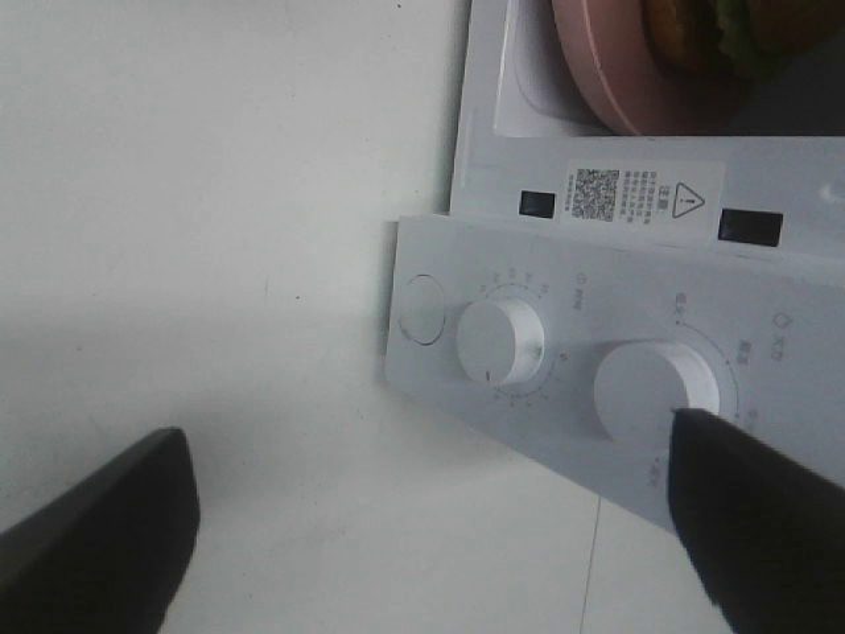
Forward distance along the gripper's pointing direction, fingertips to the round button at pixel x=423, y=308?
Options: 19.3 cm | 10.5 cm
19.3 cm
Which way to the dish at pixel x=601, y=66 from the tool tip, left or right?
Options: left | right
right
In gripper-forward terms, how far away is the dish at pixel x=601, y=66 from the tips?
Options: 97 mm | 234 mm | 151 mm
234 mm
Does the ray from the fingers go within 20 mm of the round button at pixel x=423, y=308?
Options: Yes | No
No
